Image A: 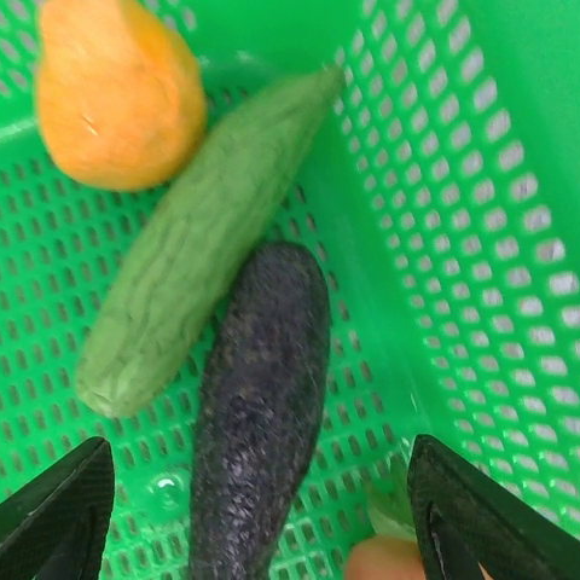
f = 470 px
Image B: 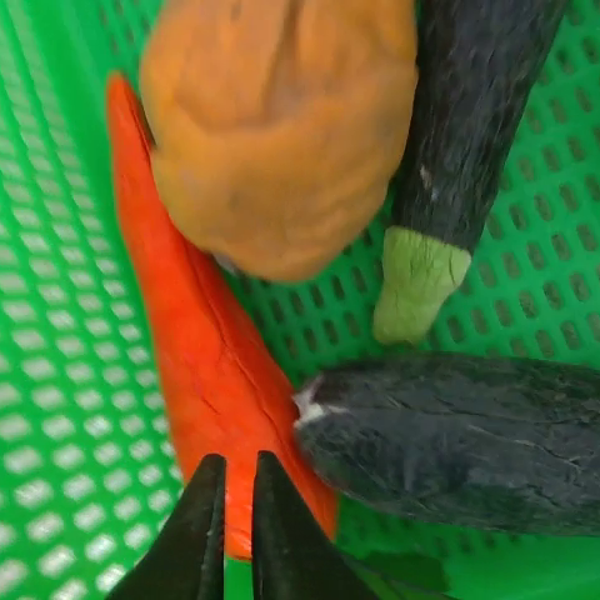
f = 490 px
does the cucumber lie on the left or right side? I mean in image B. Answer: right
